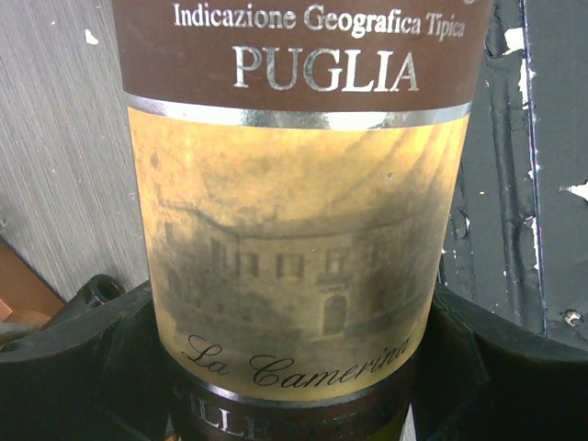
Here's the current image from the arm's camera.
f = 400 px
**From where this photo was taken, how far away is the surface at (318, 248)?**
~6.6 centimeters

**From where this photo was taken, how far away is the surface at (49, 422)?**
~6.3 centimeters

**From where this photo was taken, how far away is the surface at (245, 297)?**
~7.0 centimeters

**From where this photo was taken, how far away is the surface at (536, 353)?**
~6.3 centimeters

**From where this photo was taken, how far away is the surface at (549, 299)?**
~25.4 centimeters

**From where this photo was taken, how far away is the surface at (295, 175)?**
~6.0 centimeters

